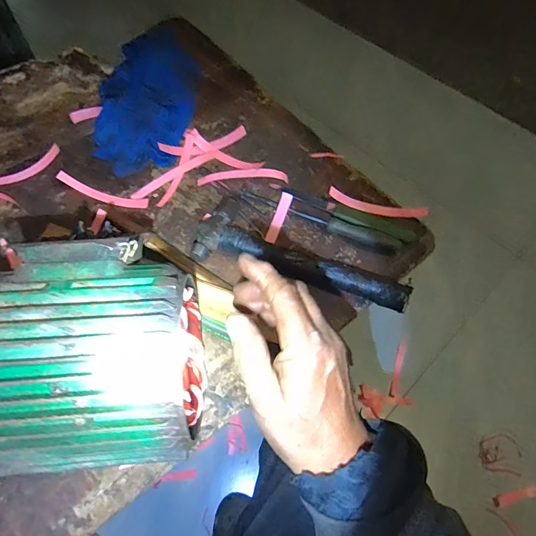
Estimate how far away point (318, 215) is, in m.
0.565
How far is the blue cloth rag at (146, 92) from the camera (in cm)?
66.1
